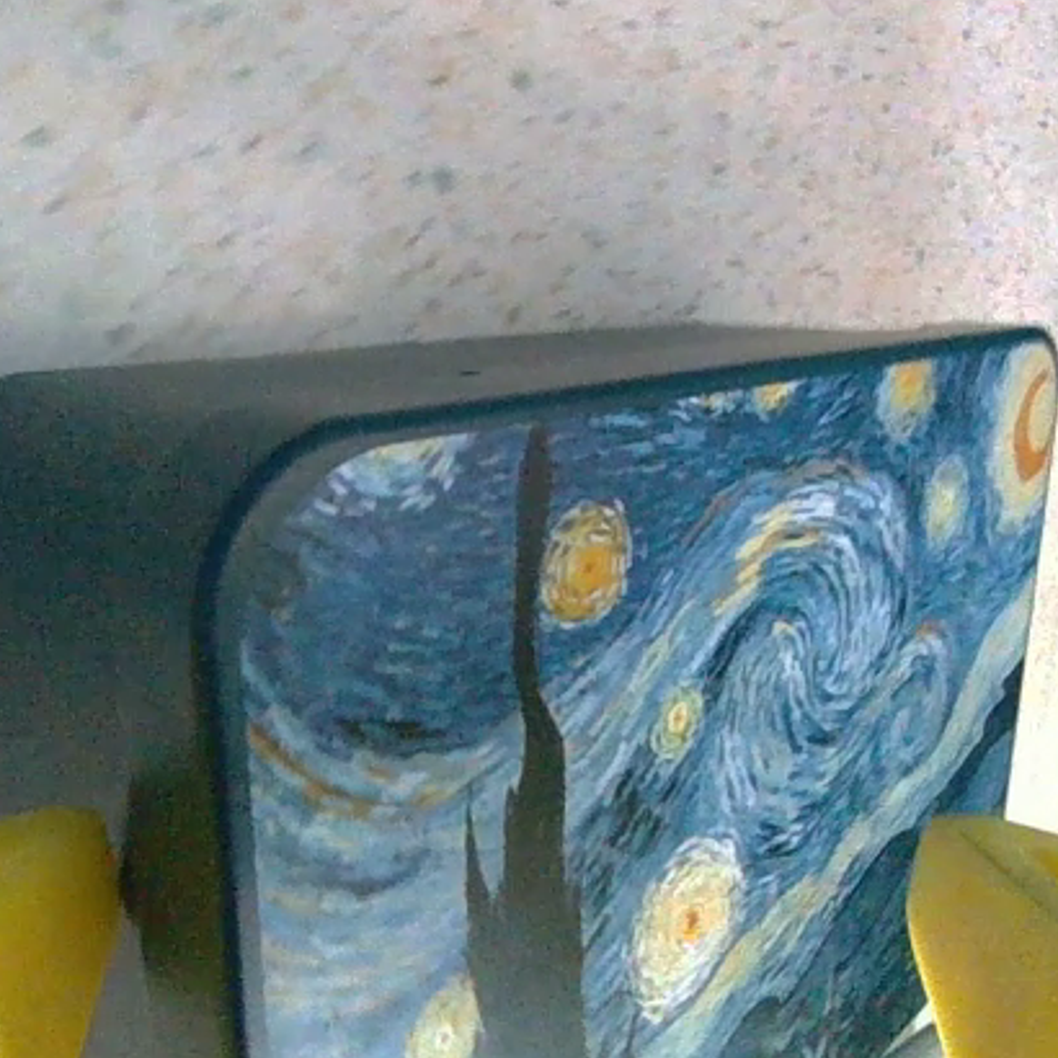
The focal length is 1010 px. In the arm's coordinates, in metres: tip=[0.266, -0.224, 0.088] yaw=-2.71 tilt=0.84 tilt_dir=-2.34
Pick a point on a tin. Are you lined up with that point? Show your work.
Tin: at (705, 728)
Where the gripper would land if lowered vertically: (488, 851)
Error right in the image ~ 0.034 m
Error up in the image ~ 0.001 m
Image right, in the arm's axes = (cos(yaw), sin(yaw)) = (cos(-2.71), sin(-2.71)) = (-0.908, -0.418)
Image up, in the arm's axes = (-sin(yaw), cos(yaw)) = (0.418, -0.908)
Move = error right * image right + error up * image up = 0.034 * (-0.908, -0.418) + 0.001 * (0.418, -0.908) = (-0.030, -0.015) m
Target = tip + move = (0.266, -0.224) + (-0.030, -0.015) = (0.236, -0.239) m
Distance to move = sqrt((-0.030)**2 + (-0.015)**2) = 0.034 m
Lined up (within 0.02 m)? 0.034 >= 0.02, so no
